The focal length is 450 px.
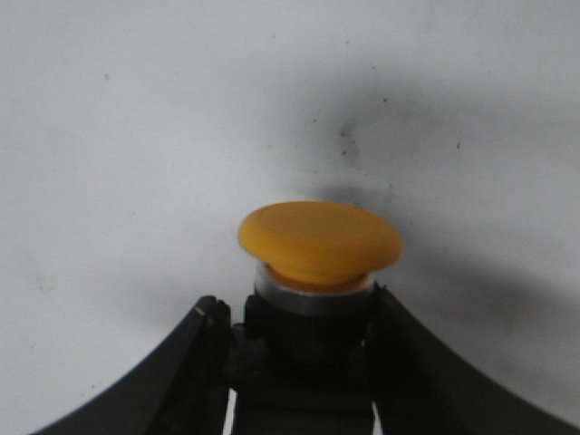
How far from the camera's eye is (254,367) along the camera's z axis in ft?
0.320

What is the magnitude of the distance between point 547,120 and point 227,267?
127 mm

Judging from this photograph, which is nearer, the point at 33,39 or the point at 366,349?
the point at 366,349

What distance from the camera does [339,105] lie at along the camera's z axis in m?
0.162

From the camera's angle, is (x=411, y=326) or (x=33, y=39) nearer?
(x=411, y=326)

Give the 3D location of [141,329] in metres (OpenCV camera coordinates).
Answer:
(-0.060, 0.050, 0.184)

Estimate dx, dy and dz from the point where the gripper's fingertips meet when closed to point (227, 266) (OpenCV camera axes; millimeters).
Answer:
(-27, -8, 60)

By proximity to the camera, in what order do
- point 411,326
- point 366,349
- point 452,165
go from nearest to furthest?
point 411,326, point 366,349, point 452,165

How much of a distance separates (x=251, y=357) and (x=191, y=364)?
21 mm

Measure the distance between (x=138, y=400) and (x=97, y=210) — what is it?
0.122 meters

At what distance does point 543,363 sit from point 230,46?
0.166 meters

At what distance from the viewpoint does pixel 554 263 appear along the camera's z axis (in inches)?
6.46

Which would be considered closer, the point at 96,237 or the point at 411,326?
the point at 411,326

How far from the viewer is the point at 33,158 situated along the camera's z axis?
0.175 meters

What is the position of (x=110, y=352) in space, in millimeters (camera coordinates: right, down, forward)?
(-74, 61, 188)

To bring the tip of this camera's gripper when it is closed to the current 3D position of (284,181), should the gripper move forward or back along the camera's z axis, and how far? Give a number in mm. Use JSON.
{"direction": "forward", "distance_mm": 52}

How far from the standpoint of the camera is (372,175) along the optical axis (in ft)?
0.540

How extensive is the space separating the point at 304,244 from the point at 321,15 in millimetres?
98

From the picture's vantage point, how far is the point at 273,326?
0.099 meters

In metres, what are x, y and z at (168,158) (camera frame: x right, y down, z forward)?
(-0.045, -0.019, 0.171)

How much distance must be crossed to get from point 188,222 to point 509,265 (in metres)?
0.122

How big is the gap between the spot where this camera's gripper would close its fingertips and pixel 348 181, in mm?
67

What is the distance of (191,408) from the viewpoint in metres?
0.080

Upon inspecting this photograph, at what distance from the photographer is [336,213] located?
0.122 metres

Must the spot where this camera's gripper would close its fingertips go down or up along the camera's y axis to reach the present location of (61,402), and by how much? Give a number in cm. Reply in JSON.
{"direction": "down", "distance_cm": 5.3}

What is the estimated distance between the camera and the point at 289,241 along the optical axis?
96mm

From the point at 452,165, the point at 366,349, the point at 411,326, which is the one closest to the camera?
the point at 411,326
